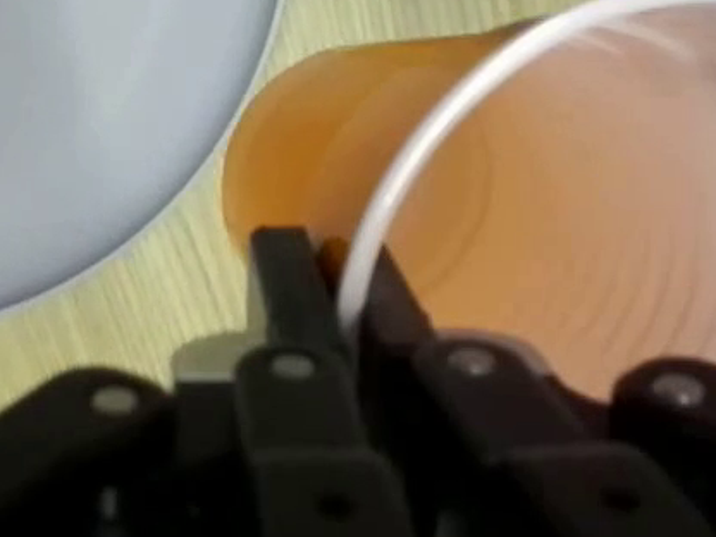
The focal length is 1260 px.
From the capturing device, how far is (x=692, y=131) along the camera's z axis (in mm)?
209

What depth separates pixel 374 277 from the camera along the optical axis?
0.509ft

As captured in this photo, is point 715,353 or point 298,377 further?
point 715,353

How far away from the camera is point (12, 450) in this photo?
4.36 inches

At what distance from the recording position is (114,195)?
1.413ft

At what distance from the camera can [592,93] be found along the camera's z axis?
0.737ft

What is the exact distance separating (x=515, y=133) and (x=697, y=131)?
0.143 feet

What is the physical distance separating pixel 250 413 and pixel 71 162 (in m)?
0.315

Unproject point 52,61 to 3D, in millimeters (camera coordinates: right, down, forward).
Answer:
(-100, -68, 404)

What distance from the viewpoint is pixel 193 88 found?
0.428 m

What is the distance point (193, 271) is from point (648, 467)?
35.5 centimetres

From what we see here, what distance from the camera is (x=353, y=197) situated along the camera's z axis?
166 mm

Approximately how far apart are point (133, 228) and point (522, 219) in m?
0.215

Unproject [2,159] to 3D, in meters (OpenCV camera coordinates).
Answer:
(-0.118, -0.036, 0.409)

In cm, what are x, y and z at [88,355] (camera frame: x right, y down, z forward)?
(-9.7, 3.2, 45.2)

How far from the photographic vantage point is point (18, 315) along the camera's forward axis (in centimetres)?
43.5

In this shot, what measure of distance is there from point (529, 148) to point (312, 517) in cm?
15.5

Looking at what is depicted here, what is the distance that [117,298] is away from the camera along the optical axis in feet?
1.469

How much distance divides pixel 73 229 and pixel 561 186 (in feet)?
0.762
